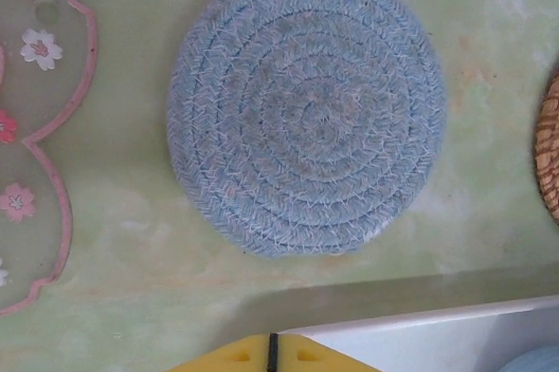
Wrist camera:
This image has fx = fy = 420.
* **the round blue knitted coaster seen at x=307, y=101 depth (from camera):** 148 mm
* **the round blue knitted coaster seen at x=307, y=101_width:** 106 mm
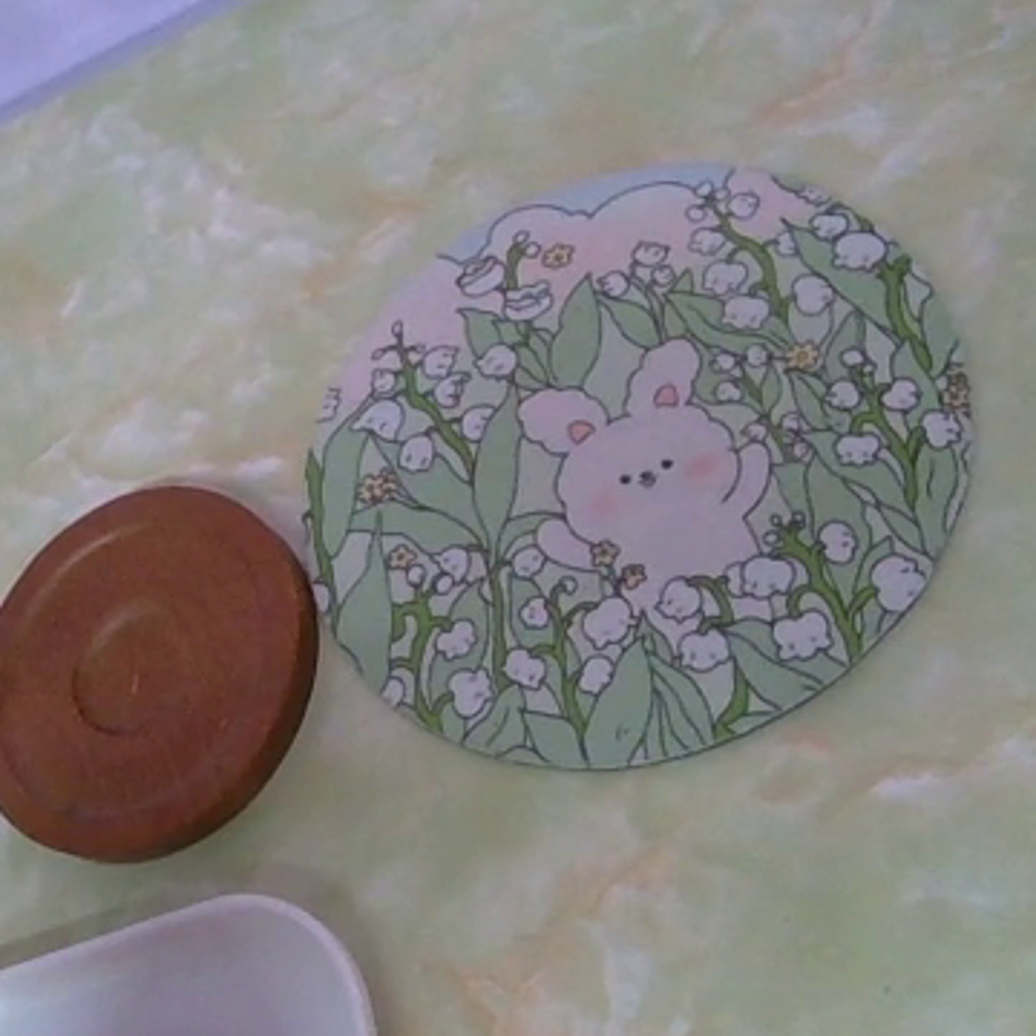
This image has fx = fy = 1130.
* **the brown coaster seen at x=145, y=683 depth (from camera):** 317 mm
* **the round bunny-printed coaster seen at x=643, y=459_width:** 179 mm
